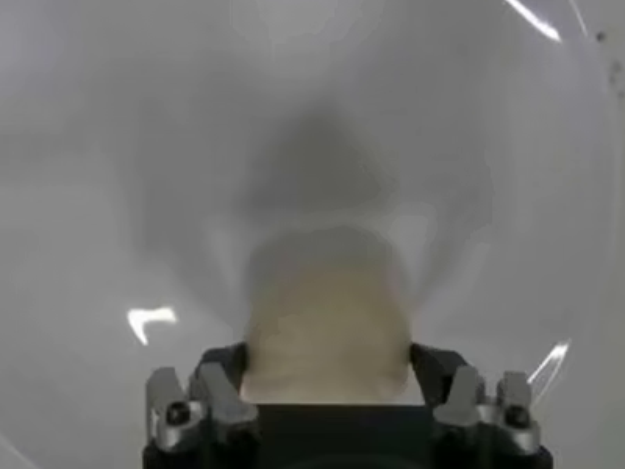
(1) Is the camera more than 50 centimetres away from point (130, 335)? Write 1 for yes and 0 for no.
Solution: 0
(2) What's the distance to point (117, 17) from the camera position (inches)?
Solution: The distance from the camera to point (117, 17) is 8.7 inches.
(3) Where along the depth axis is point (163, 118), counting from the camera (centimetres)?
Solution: The z-distance from the camera to point (163, 118) is 23.1 centimetres.
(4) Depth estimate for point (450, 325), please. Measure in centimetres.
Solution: From where the picture was taken, point (450, 325) is about 25.4 centimetres away.
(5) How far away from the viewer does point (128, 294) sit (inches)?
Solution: The camera is separated from point (128, 294) by 9.3 inches.
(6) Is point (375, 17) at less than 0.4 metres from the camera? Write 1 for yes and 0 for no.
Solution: 1
